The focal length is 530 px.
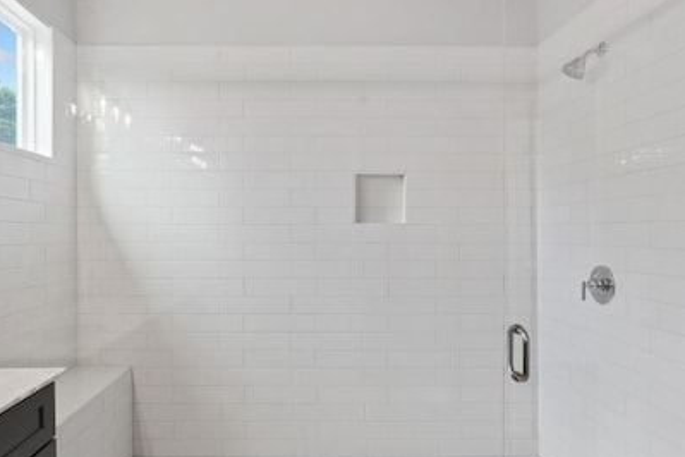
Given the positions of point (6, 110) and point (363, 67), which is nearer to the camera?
point (6, 110)

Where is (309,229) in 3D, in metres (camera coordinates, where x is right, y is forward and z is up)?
(-0.15, 2.35, -0.01)

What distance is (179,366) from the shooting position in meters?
2.35

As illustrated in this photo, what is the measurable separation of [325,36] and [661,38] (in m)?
1.25

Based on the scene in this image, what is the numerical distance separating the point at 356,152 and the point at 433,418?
1213 mm

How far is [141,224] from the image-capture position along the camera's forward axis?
2.26 metres

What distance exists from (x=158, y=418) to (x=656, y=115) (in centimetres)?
235

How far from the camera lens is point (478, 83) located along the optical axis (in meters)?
2.29

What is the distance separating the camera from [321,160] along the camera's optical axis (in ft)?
7.63

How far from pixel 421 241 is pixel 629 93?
94 cm

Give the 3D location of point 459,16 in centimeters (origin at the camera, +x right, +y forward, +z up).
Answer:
(47, 224, 87)

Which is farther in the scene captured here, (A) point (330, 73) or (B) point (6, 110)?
(A) point (330, 73)

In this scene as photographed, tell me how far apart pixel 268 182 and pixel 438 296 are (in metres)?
0.90

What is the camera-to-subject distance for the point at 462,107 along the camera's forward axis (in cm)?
230

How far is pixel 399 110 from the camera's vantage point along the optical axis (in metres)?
2.32

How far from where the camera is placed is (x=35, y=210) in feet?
6.75

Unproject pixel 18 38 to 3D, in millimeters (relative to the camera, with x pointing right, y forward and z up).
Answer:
(-1340, 2082, 782)

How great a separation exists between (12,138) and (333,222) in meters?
1.36

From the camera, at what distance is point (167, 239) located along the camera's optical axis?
7.50 ft

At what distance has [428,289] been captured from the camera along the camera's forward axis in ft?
7.72
